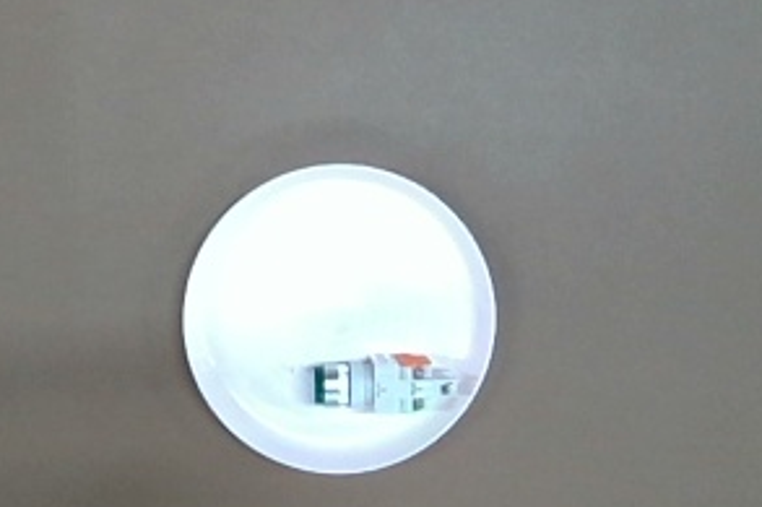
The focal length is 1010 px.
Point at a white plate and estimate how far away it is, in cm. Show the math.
Position in the image: (339, 261)
Endpoints: (270, 455), (407, 180)
Size in pixels = sqrt((407 - 270)^2 + (455 - 180)^2) = 307 px
True size ≈ 18.4 cm
Distance from the camera = focal length * true size / size in pixels = 1010 * 18.4 / 307 = 60.5 cm
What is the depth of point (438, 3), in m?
0.590
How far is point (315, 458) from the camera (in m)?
0.610
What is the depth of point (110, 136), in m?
0.605
